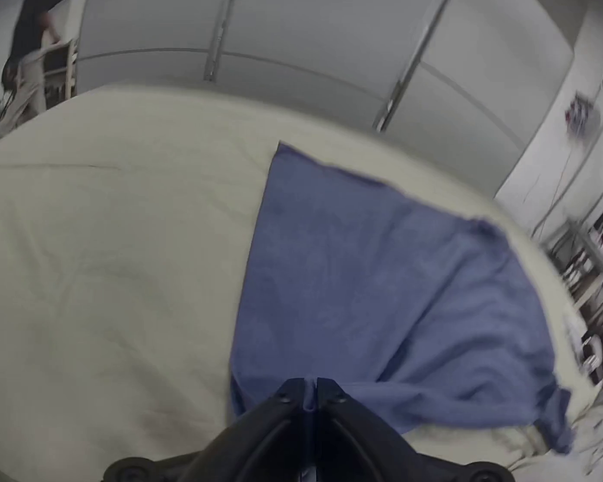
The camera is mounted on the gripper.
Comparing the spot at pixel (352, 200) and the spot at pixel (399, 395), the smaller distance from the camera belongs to the spot at pixel (399, 395).
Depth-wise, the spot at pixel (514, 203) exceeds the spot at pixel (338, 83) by seventy-two centimetres.
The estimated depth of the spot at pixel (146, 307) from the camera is fifteen centimetres.
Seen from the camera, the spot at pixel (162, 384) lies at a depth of twelve centimetres.
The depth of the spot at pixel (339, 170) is forty-two centimetres.
